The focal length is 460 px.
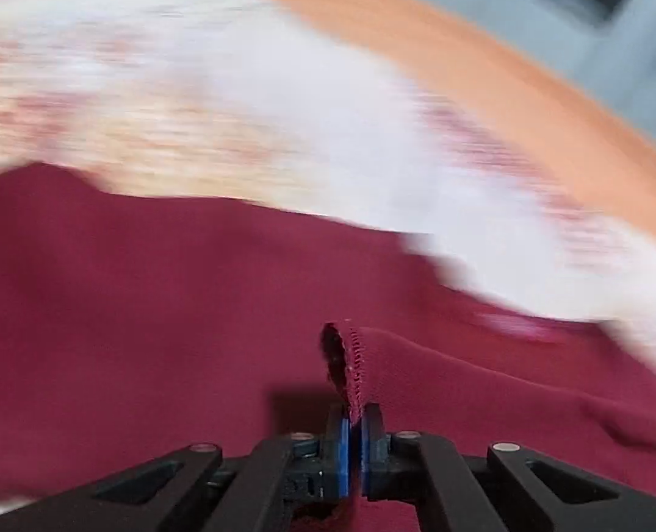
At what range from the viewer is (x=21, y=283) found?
6.63 inches

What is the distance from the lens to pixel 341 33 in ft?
2.308

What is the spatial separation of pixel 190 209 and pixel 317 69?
16.1cm

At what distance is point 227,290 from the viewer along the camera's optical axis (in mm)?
201

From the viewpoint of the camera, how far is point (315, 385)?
19.0 cm

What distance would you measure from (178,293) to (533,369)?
0.197 m

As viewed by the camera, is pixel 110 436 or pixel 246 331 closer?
pixel 110 436

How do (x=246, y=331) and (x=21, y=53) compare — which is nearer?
(x=246, y=331)

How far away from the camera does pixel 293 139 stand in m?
0.279

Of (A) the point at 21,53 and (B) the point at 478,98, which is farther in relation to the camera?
(B) the point at 478,98

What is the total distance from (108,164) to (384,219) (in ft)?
0.545

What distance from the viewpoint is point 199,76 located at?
0.276 metres

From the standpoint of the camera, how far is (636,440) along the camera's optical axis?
20.2cm

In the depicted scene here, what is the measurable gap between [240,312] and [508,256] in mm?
184

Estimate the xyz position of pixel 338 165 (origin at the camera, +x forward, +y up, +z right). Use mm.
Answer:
(283, 64, 7)

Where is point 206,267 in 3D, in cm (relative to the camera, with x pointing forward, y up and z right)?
(20.5, 0.0, -5.6)

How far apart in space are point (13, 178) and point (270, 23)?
23.9cm

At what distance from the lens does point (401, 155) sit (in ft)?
0.992

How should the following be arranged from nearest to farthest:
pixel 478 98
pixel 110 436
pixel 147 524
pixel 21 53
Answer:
pixel 147 524, pixel 110 436, pixel 21 53, pixel 478 98

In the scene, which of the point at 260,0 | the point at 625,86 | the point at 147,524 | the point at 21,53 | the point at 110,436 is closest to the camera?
the point at 147,524

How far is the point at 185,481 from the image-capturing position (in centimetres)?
7.6

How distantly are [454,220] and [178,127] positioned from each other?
0.605 ft

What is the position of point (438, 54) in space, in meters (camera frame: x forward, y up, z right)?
(0.773, 0.405, 0.202)
